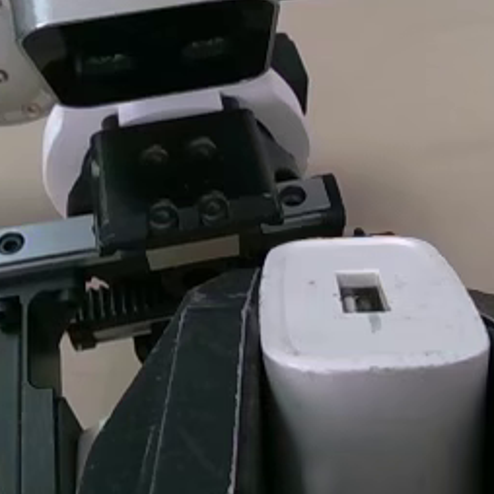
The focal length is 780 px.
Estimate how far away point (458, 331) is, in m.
0.073
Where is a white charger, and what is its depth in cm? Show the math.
Position in the image: (370, 421)
Opposite edges: (273, 448), (479, 448)
Size in the image = 479 - 273 = 206 px
Physical size ≈ 1.9 cm
Depth = focal length · physical size / size in the image = 780 · 1.9 / 206 = 7.2 cm
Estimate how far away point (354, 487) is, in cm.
7.1
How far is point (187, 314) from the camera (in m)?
0.079
